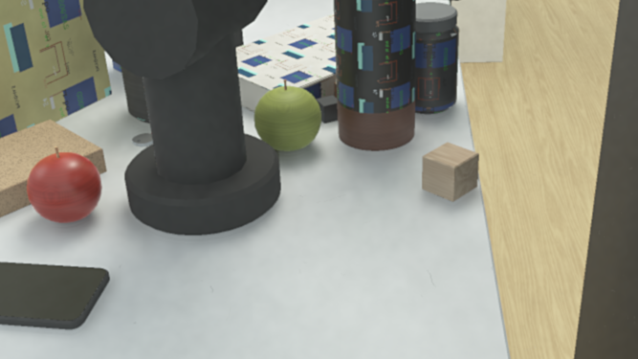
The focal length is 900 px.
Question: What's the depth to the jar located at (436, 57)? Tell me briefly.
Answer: The jar located at (436, 57) sits 35.3 inches from the camera.

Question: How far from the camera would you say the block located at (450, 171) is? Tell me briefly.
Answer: In camera coordinates, the block located at (450, 171) has a depth of 30.2 inches.

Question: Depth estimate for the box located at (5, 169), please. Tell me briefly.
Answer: Relative to the camera, the box located at (5, 169) sits at a depth of 32.1 inches.

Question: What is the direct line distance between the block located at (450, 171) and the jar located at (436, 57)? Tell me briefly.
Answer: Straight-line distance, the block located at (450, 171) to the jar located at (436, 57): 6.8 inches.

